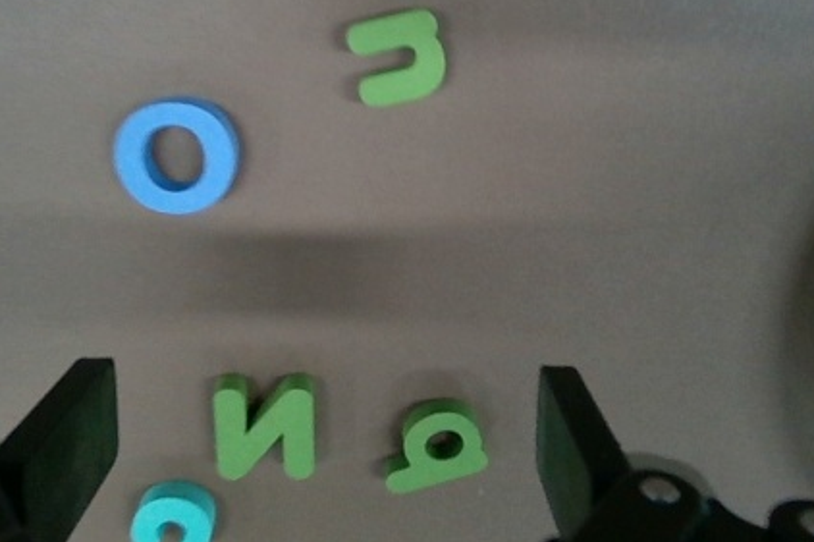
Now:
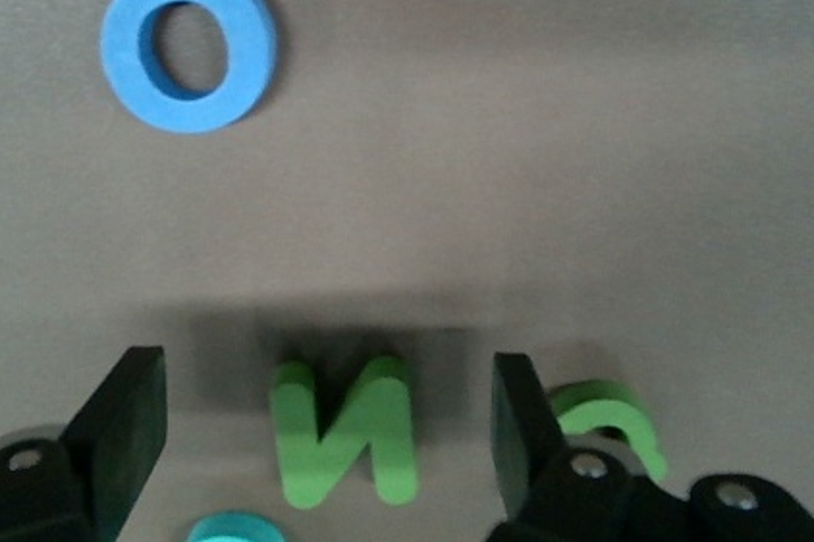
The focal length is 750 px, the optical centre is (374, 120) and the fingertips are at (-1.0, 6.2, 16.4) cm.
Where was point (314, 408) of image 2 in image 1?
[244, 408]
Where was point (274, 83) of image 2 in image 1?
[235, 183]
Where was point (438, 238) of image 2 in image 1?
[342, 294]
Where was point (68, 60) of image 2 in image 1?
[87, 158]
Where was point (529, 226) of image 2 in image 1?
[406, 291]
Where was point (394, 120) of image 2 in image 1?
[316, 213]
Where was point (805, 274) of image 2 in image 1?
[591, 335]
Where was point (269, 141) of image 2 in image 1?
[227, 221]
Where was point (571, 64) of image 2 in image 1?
[439, 187]
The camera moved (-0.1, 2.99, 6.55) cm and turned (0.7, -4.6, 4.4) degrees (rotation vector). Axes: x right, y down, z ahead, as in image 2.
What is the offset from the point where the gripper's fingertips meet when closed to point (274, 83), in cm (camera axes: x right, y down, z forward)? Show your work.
Same point in image 1: (235, 183)
Lens distortion: small
Without the rotation = (235, 183) rotated by (-0.7, 4.6, -4.4) degrees = (302, 200)
Disparity in y = 200 - 83 = 117 px
Pixels from centre = 200 - 120 = 80 px
Depth = (focal length · move down - pixels from centre · move ahead) / disparity = (750 · 2.99 - 80 · 6.55) / 117 = (2242.5 - 524) / 117 = 1718.5 / 117 = 14.7 cm
Right of the camera = (x - centre x) · depth / focal length = (274 - 374) · 14.7 / 750 = -2.0 cm
Down from the camera = (y - centre y) · depth / focal length = (83 - 120) · 14.7 / 750 = -0.7 cm
From the fingertips = (right, down, depth) - fingertips = (-2.0, -0.7, 14.7) - (-1.0, 6.2, 16.4) = (-1.0, -6.9, -1.7) cm
Between the fingers? no
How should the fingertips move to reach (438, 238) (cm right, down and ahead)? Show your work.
Same point in image 1: (342, 294)
Lens distortion: small
Without the rotation = (342, 294) rotated by (-0.7, 4.6, -4.4) degrees = (416, 303)
Disparity in y = 303 - 238 = 65 px
Pixels from centre = 303 - 120 = 183 px
Depth = (focal length · move down - pixels from centre · move ahead) / disparity = (750 · 2.99 - 183 · 6.55) / 65 = (2242.5 - 1198.65) / 65 = 1043.85 / 65 = 16.1 cm
Right of the camera = (x - centre x) · depth / focal length = (438 - 374) · 16.1 / 750 = 1.4 cm
Down from the camera = (y - centre y) · depth / focal length = (238 - 120) · 16.1 / 750 = 2.5 cm
From the fingertips = (right, down, depth) - fingertips = (1.4, 2.5, 16.1) - (-1.0, 6.2, 16.4) = (2.4, -3.7, -0.3) cm
Between the fingers? no
